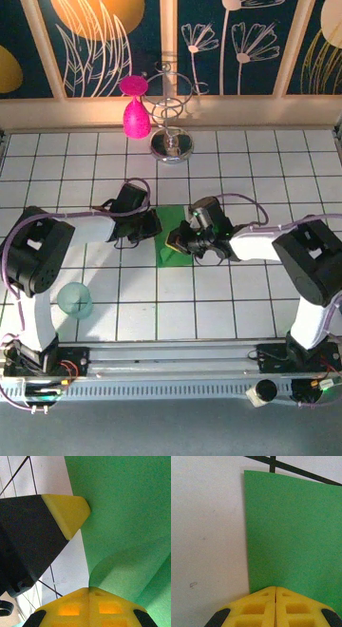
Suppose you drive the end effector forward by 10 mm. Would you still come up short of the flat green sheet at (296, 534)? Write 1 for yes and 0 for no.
1
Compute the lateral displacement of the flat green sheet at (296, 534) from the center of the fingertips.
right 15 mm
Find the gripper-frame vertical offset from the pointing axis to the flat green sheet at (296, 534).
up 33 mm
